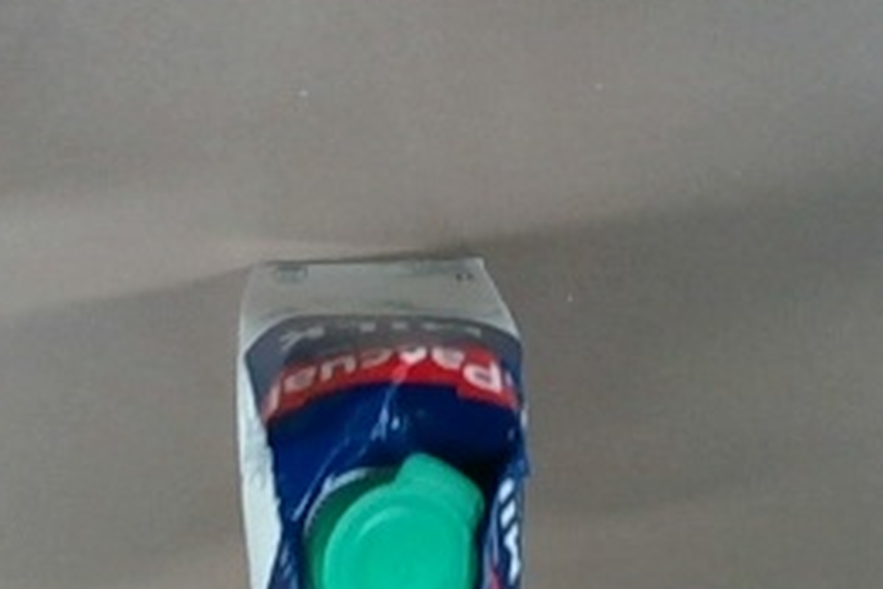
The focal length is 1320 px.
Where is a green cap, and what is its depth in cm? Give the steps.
Pixel: (390, 539)
Opposite edges: (309, 553), (475, 553)
Apparent span = 475 − 309 = 166 px
Actual span ≈ 3.0 cm
Distance = focal length × actual span / apparent span = 1320 × 3.0 / 166 = 23.9 cm
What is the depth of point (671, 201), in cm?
42.3
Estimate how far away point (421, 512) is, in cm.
23.6
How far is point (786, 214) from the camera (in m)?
0.425
